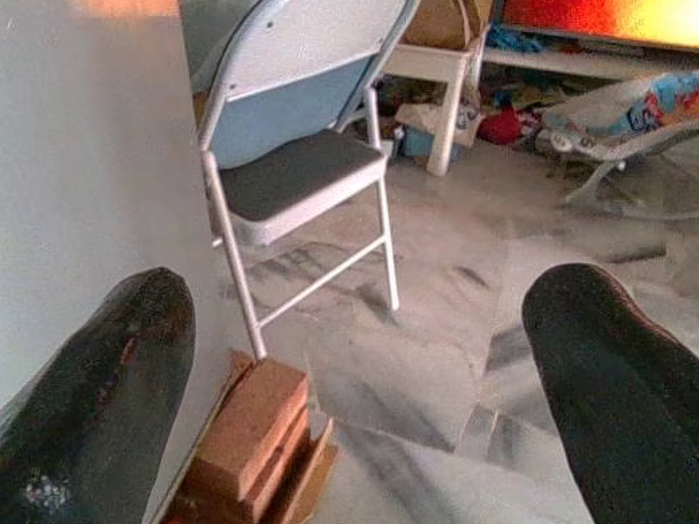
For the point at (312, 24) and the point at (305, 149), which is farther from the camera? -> point at (305, 149)
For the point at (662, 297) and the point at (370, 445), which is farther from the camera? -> point at (662, 297)
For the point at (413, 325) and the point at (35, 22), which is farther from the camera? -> point at (413, 325)
